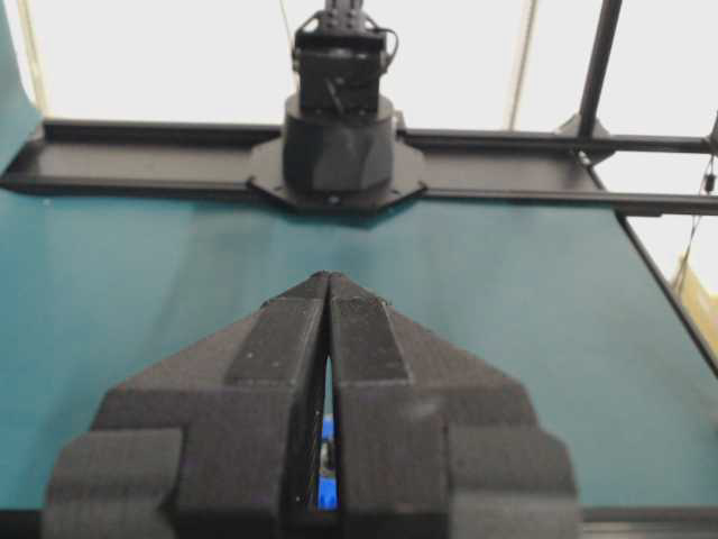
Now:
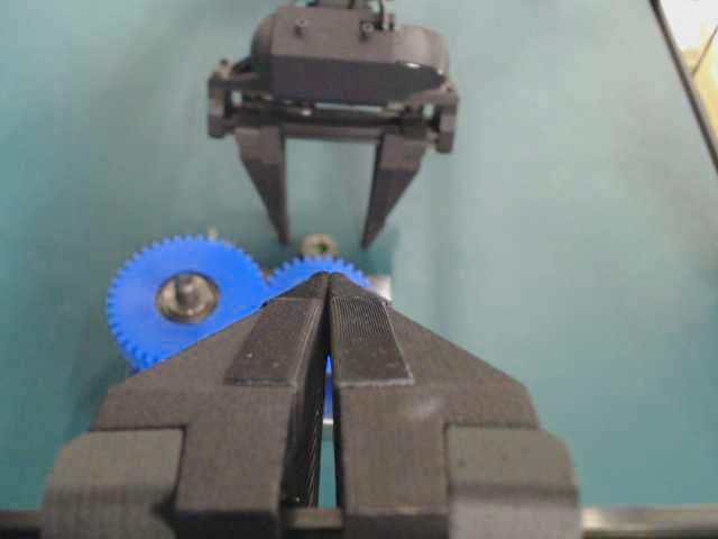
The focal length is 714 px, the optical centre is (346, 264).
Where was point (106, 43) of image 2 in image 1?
[147, 267]
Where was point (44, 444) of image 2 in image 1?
out of view
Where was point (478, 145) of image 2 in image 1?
[477, 336]
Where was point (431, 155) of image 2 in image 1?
hidden
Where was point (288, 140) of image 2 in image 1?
hidden
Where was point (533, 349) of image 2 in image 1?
hidden
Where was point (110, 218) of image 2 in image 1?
hidden
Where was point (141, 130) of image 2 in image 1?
[176, 333]
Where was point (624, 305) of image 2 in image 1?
[629, 466]
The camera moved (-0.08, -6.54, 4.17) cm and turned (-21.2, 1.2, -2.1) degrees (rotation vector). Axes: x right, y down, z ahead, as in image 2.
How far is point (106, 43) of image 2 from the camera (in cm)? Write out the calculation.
Match in image 1: (147, 267)
Lens distortion: small
Without the rotation = (147, 267) rotated by (21.2, -1.2, 2.1) degrees = (121, -19)
Parallax in y = -19 − 43 = -62 px
Pixels from centre = -19 − 264 = -283 px
Depth = (focal length × move down − pixels from centre × move ahead) / parallax = (714 × (-6.54) − (-283) × 4.17) / (-62) = (-4669.56 − (-1180.11)) / (-62) = -3489.45 / (-62) = 56.3 cm
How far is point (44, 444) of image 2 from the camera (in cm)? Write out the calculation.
Match in image 1: out of view, so can't triangulate
Estimated depth ≈ 37.0 cm
